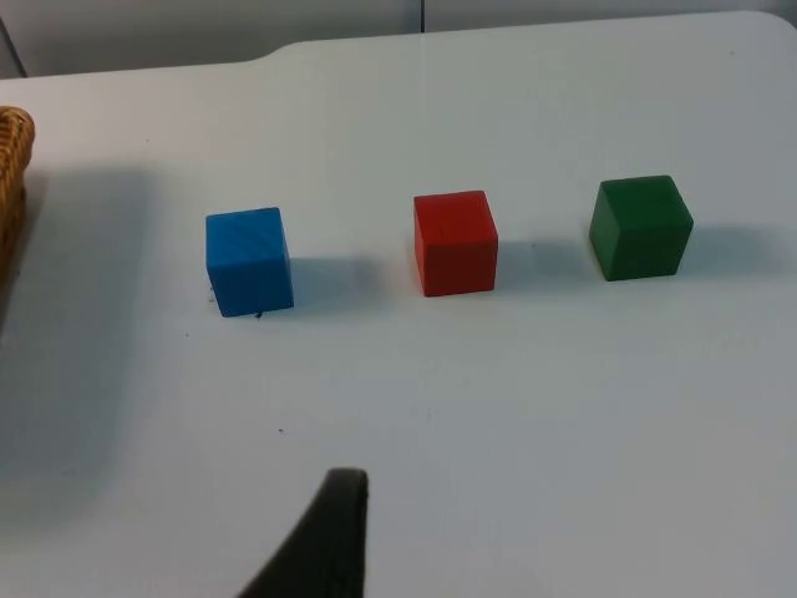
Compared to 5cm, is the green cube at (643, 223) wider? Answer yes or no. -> Yes
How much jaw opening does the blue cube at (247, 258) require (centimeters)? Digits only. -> 5.1
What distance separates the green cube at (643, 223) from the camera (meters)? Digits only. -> 0.486
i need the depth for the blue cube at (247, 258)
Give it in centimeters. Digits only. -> 47.9
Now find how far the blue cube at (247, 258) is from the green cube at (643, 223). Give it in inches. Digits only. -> 9.9
